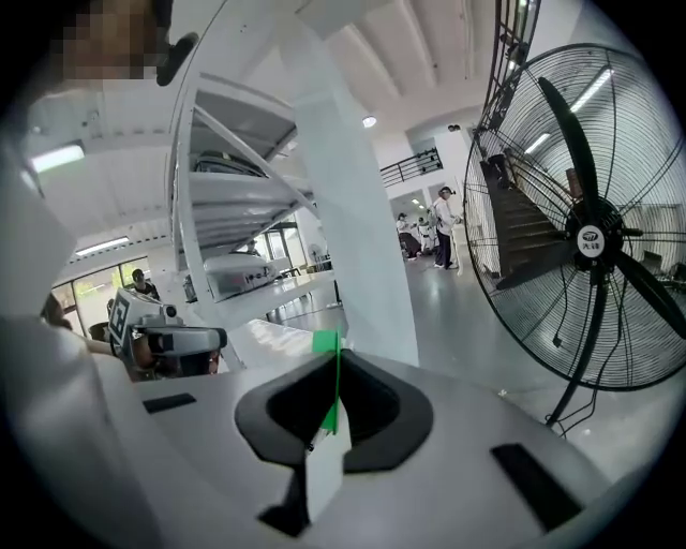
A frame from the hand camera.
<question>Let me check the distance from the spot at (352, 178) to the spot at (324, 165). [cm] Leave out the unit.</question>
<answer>13.4</answer>
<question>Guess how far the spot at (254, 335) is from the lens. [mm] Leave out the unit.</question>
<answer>1224</answer>
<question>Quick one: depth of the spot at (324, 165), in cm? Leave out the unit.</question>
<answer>54.1</answer>
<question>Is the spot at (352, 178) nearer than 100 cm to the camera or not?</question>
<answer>Yes.</answer>
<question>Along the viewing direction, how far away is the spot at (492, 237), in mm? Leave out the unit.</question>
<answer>1559</answer>
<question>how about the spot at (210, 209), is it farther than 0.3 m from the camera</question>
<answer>Yes.</answer>
